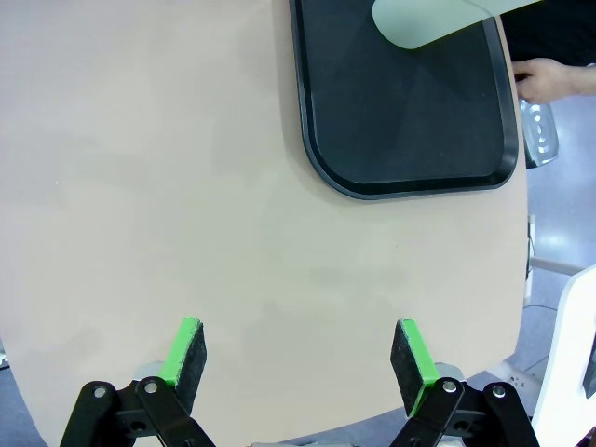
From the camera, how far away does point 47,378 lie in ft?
0.78

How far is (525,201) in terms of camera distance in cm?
36.3

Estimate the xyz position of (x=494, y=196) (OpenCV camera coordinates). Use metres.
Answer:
(0.229, -0.041, 0.346)

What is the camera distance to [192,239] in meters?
0.27

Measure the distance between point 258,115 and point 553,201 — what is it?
1.97 metres

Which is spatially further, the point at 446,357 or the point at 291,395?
the point at 446,357

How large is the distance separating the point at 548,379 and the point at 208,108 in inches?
27.03

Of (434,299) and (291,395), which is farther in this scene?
(434,299)

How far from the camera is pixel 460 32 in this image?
312mm

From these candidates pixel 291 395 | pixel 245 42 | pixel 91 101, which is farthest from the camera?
pixel 291 395

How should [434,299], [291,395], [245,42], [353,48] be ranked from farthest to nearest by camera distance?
[434,299] > [291,395] > [353,48] > [245,42]

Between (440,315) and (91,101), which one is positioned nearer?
(91,101)

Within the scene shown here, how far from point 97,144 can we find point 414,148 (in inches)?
11.29

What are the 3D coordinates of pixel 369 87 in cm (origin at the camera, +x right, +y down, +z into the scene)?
(6.5, -13.3, 28.8)

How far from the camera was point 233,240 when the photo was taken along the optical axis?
0.28 meters

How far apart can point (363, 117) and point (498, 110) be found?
18.9 centimetres

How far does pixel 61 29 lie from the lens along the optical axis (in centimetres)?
21.1

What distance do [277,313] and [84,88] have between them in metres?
0.26

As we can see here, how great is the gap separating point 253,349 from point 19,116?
30.5 centimetres

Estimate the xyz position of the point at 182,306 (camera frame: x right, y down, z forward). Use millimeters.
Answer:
(-98, 64, 270)

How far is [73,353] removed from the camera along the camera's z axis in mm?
244

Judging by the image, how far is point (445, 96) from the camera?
1.023ft

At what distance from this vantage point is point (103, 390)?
0.08 m
